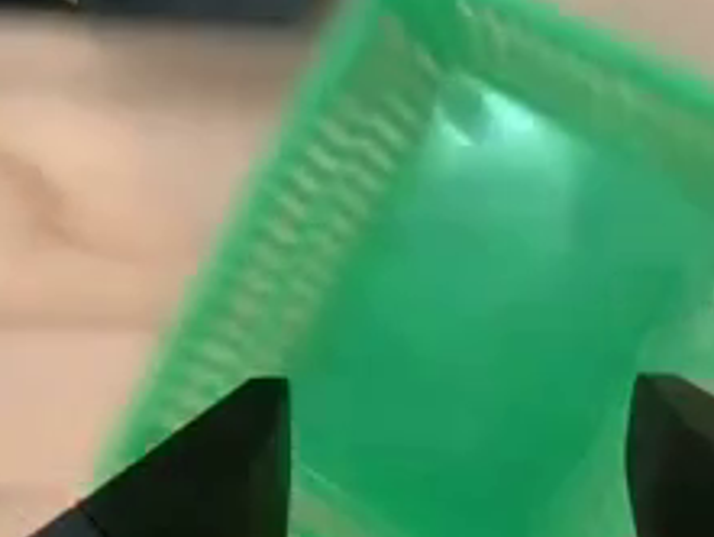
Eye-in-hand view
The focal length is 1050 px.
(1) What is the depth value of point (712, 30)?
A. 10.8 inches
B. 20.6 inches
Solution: A.
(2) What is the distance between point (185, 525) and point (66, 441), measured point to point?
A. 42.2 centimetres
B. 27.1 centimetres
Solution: B.
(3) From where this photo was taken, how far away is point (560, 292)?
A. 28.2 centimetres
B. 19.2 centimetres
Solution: A.
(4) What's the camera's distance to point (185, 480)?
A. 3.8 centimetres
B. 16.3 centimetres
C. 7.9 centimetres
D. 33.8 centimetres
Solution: C.
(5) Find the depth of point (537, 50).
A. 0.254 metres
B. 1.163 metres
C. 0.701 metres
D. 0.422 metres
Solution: A.
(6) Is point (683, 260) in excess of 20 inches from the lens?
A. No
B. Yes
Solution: A.
